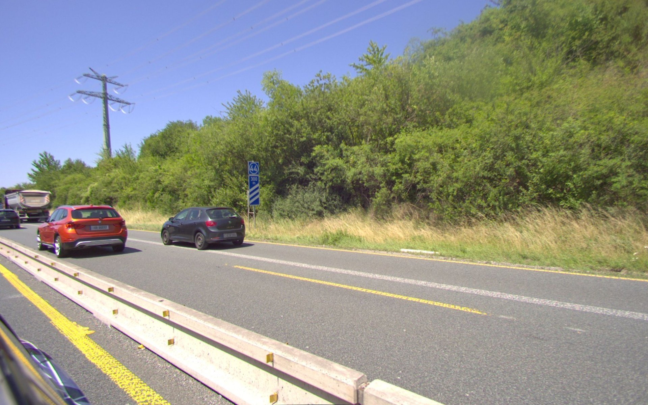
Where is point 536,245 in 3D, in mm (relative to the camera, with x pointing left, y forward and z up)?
(-5541, 8596, -1100)

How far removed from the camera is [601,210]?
31.5ft

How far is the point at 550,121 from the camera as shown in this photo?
10.9 metres

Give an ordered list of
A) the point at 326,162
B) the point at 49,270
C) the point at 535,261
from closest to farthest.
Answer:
the point at 49,270, the point at 535,261, the point at 326,162

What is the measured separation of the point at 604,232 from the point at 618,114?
11.7 feet

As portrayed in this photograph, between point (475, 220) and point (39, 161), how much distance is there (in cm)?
7533

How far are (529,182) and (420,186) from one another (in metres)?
3.99

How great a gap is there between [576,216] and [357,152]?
826 cm

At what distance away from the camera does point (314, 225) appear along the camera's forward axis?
15.8 metres

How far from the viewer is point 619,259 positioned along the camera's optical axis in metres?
7.35

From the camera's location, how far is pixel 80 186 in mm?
47971

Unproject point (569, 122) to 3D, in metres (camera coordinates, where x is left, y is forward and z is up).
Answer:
(-8.36, 11.26, 2.58)

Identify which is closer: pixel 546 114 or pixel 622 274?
pixel 622 274

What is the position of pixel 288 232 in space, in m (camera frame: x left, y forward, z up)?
(1.50, 16.64, -1.48)

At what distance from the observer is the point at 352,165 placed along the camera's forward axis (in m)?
15.5

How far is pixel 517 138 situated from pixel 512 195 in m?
1.93

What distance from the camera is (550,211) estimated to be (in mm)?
10276

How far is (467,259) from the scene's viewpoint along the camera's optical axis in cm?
891

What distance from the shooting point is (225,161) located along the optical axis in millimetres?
21678

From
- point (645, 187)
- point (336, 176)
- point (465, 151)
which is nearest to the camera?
point (645, 187)

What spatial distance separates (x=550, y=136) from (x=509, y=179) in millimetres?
1647

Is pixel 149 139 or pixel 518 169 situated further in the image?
pixel 149 139

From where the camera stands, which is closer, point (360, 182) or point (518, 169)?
point (518, 169)
